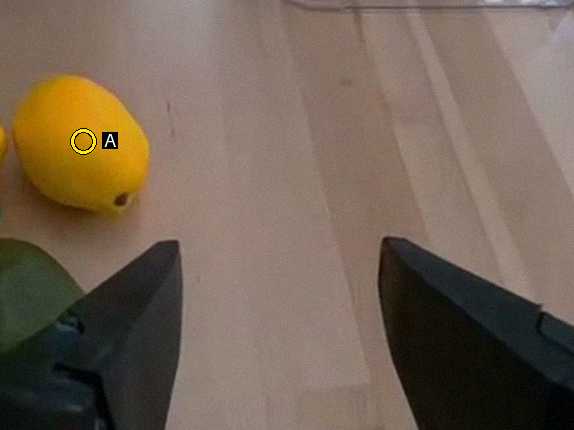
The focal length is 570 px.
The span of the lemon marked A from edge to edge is 6.4 cm.
